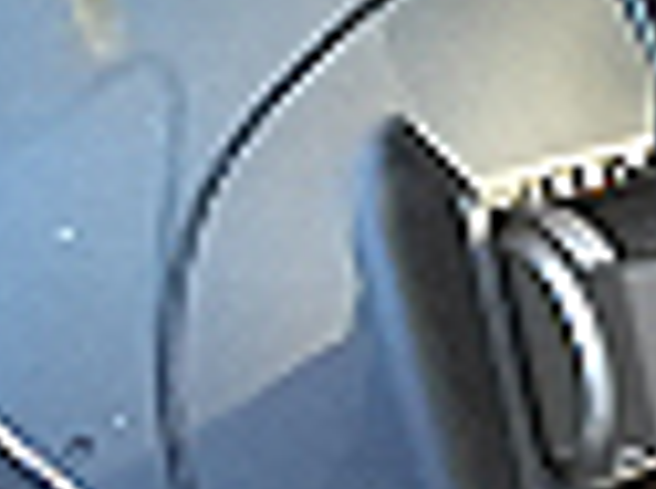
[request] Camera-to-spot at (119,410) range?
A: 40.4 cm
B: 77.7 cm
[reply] A
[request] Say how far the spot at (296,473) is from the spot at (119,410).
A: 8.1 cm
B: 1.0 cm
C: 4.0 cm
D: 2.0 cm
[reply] A
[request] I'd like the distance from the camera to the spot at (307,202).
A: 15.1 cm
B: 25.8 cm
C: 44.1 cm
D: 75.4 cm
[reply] C
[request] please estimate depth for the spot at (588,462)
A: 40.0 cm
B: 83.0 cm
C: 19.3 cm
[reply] A
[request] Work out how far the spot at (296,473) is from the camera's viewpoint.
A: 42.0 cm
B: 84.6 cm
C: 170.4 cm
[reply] A
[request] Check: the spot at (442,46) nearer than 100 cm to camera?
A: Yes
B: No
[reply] A
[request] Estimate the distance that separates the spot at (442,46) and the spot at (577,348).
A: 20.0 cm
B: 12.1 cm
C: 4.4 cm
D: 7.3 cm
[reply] A
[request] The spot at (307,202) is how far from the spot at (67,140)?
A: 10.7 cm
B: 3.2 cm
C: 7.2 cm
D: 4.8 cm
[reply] A
